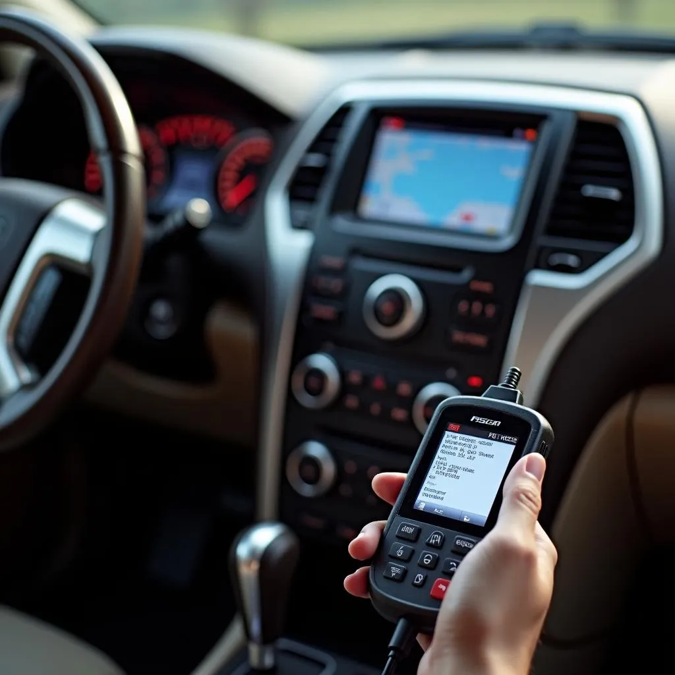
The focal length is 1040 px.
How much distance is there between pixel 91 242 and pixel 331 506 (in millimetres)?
464

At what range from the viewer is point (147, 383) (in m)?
1.68

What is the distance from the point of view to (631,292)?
3.76 feet

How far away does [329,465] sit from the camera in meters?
1.33

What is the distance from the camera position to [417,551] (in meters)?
0.78

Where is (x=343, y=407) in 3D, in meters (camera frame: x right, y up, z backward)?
(0.01, -0.09, -1.32)

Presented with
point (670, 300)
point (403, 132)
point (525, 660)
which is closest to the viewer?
point (525, 660)

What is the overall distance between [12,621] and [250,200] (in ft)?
2.19

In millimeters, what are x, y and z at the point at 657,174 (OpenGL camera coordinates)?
(357, 182, -1161)

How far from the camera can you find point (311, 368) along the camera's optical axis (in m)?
1.33

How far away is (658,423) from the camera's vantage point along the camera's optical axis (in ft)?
3.95

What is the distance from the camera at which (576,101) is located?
123 cm

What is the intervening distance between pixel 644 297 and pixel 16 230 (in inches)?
28.0

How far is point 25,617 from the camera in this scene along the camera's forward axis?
1.20 metres

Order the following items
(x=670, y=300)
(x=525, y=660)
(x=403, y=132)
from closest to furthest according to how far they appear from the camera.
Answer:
(x=525, y=660), (x=670, y=300), (x=403, y=132)

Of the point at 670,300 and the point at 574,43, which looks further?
the point at 574,43

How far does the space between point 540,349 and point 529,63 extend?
42 cm

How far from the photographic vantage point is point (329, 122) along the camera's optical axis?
1428 mm

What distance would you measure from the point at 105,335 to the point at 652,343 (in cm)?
60

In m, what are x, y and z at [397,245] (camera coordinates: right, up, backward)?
(0.07, 0.11, -1.29)

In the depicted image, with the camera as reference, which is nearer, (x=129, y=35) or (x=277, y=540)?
(x=277, y=540)

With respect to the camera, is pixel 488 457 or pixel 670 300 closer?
pixel 488 457

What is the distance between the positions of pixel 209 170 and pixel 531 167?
0.55m
